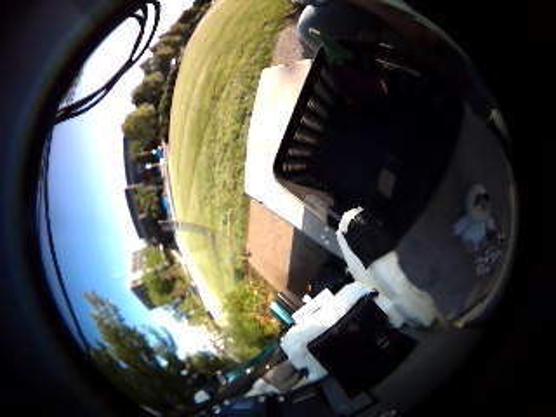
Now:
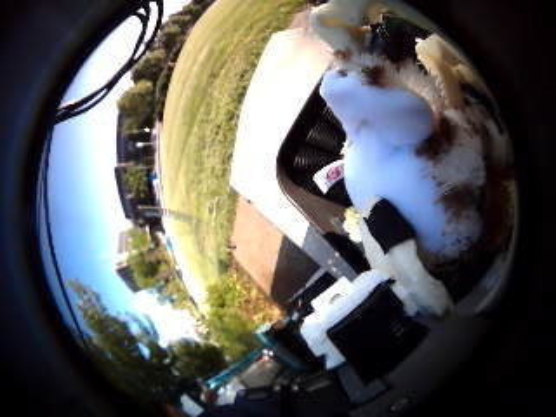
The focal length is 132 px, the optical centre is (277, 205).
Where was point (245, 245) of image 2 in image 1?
[260, 250]
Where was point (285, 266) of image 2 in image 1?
[300, 265]
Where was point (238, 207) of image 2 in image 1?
[251, 214]
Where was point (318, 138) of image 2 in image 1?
[296, 152]
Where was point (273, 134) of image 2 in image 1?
[273, 151]
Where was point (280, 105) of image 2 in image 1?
[275, 130]
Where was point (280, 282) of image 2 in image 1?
[295, 281]
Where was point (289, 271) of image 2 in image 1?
[303, 270]
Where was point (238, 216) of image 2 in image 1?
[252, 222]
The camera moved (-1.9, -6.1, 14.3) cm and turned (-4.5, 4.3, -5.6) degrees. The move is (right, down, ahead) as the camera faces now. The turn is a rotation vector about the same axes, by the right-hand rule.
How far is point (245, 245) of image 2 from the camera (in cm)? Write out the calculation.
Same point in image 1: (260, 250)
Lens distortion: small
With the camera's turn undone = (260, 250) rotated by (4.5, -4.3, 5.6) degrees = (247, 237)
Parallax in y = 237 - 245 = -8 px, too small to triangulate
Depth by eye ~ 161.9 cm
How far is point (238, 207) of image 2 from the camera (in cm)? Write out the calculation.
Same point in image 1: (251, 214)
Lens distortion: small
With the camera's turn undone = (251, 214) rotated by (4.5, -4.3, 5.6) degrees = (240, 201)
Parallax in y = 201 - 207 = -6 px, too small to triangulate
Depth by eye ~ 150.5 cm
